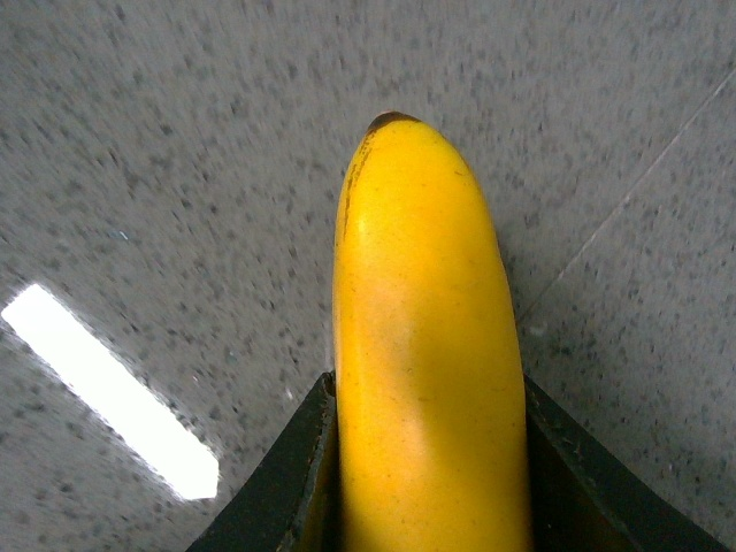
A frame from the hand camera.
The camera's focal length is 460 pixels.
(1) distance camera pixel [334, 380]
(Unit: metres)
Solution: 0.092 m, roughly.
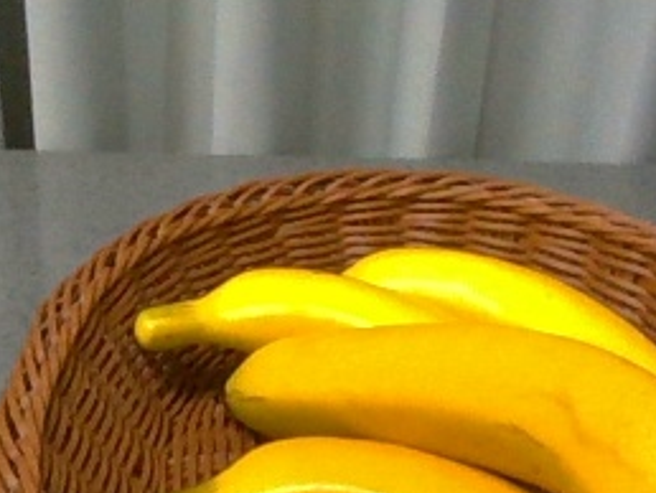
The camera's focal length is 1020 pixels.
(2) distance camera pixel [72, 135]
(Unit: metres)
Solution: 0.636 m, roughly.
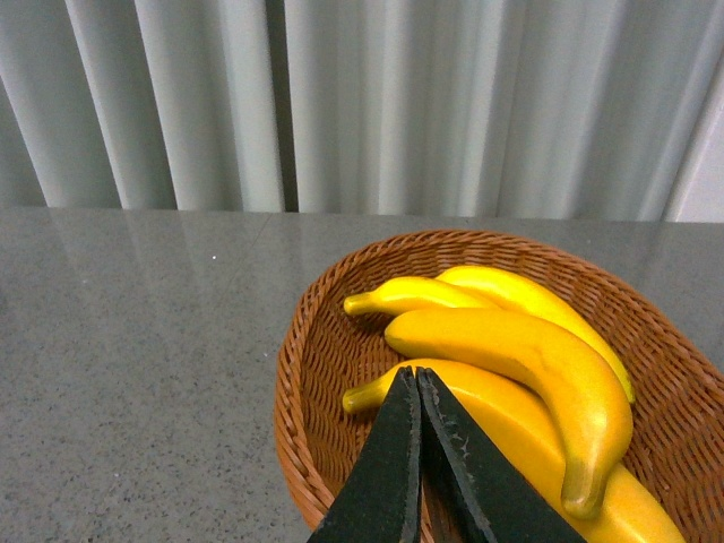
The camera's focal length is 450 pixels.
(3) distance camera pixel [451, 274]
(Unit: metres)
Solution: 0.400 m, roughly.
